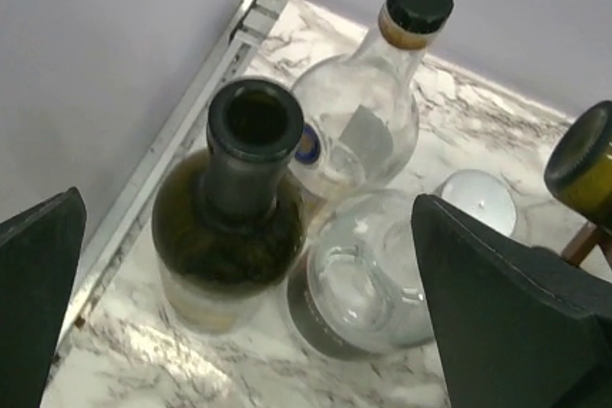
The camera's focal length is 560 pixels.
end effector to the wine bottle near <227, 246> axial (mm) ... 37
L/R of the wine bottle near <227, 246> w.r.t. gripper ... left
fingers to the black cap near <421, 2> forward along the approach axis (mm) ... 123
